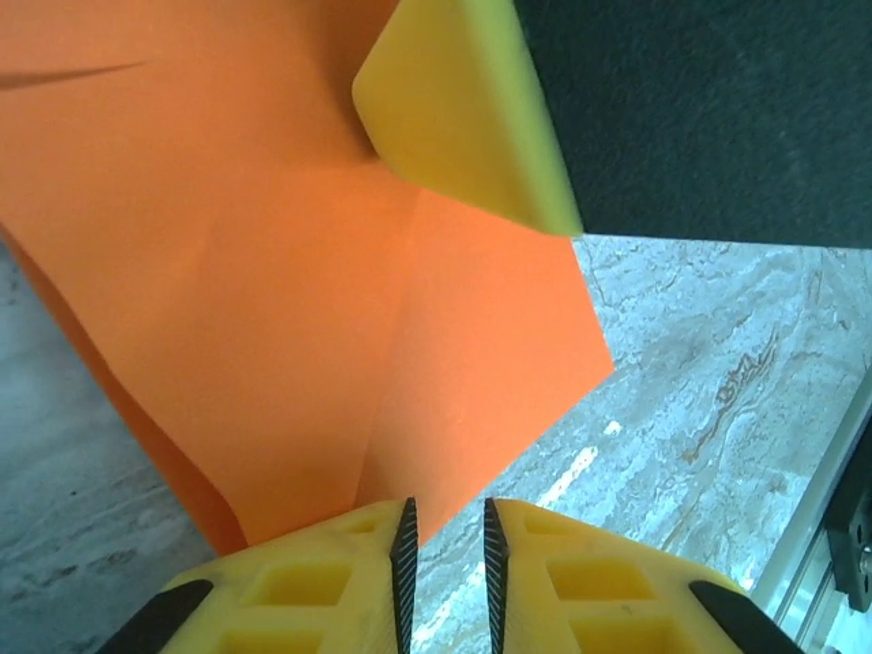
Tell me the horizontal and vertical moves to align the end effector with the paper near 314,273. A rough figure will do.
Left: 2 cm, up: 4 cm.
what depth is the paper near 314,273 at
A rough figure will do.
9 cm.
